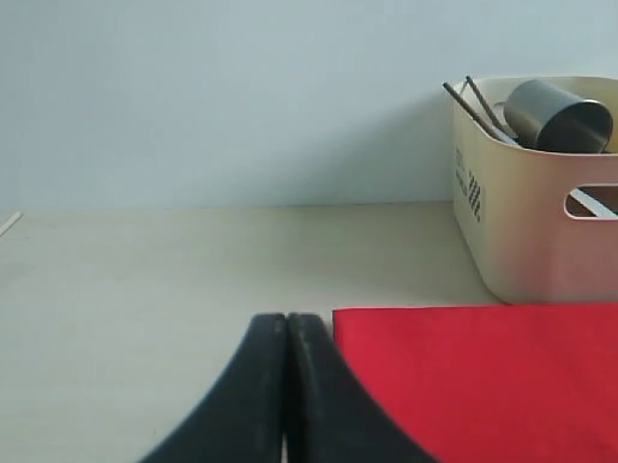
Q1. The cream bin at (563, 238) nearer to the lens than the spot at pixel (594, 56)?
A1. yes

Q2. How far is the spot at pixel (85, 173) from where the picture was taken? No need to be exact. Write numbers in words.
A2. six hundred sixty-one millimetres

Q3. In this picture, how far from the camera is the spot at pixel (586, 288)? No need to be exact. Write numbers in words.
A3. four hundred seventy millimetres

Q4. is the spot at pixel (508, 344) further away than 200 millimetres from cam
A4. yes

